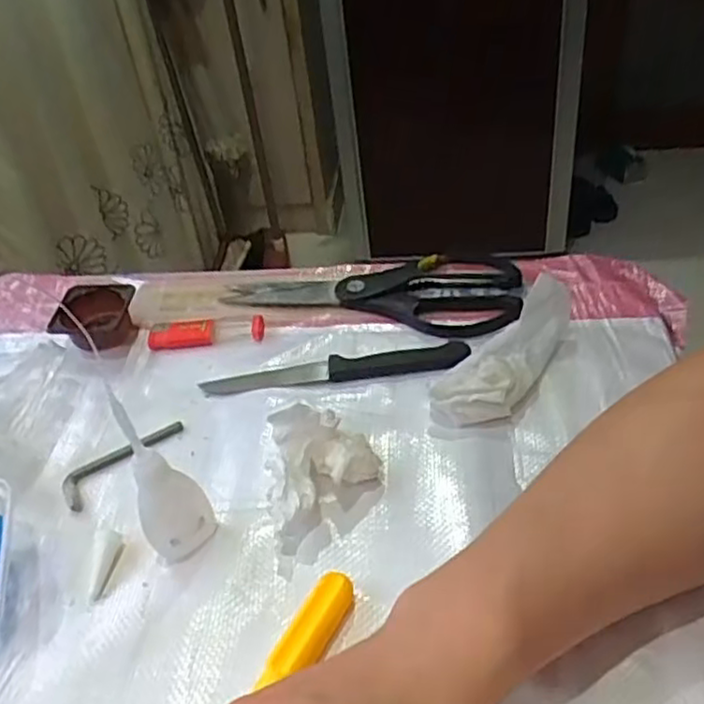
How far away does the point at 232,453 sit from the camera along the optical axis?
438mm

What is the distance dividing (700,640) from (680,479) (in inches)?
2.98

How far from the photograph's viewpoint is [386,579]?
36.1 cm

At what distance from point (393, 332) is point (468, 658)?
0.926 feet

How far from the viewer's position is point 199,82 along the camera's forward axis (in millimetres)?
1878

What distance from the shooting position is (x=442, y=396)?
42.6 centimetres

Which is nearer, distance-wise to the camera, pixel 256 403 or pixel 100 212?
pixel 256 403

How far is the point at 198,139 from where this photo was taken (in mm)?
1942

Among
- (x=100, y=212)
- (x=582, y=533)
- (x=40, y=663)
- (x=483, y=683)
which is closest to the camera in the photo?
(x=483, y=683)

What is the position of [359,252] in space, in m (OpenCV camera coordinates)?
(0.026, -0.371, 2.649)

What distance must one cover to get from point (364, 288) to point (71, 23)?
97.7 cm

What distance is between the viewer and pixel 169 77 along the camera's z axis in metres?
1.683

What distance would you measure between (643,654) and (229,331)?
336 millimetres

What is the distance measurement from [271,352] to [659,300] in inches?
11.97

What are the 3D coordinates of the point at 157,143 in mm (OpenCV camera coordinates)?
(-437, -469, 1602)

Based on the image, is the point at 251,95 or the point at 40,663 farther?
the point at 251,95

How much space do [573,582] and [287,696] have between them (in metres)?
0.123

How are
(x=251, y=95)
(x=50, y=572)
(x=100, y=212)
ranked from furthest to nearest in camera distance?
(x=251, y=95) > (x=100, y=212) > (x=50, y=572)

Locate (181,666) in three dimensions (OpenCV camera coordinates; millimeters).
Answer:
(-80, 146, 332)

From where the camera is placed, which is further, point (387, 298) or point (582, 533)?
point (387, 298)

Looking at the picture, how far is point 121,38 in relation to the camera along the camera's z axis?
1.417 metres

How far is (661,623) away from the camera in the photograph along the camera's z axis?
0.322 meters

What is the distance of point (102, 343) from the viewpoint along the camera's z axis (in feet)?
1.739
